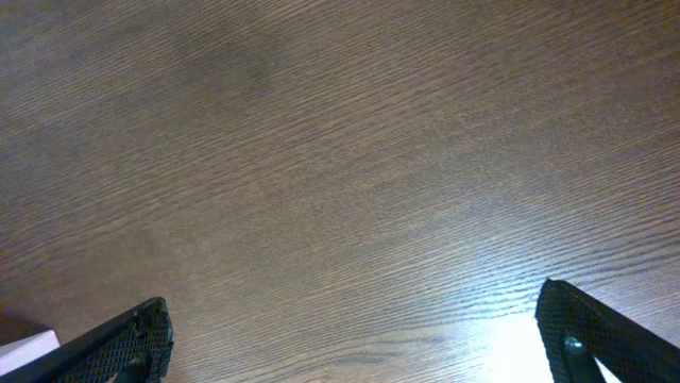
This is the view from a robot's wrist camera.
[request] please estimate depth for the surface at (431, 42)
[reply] 252 millimeters.
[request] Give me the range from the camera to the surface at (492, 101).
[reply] 253 millimeters.
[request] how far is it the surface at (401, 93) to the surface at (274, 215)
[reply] 134 millimeters.
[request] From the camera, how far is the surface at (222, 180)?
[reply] 270 millimeters.
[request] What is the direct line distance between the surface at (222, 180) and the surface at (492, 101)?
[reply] 213 millimeters.
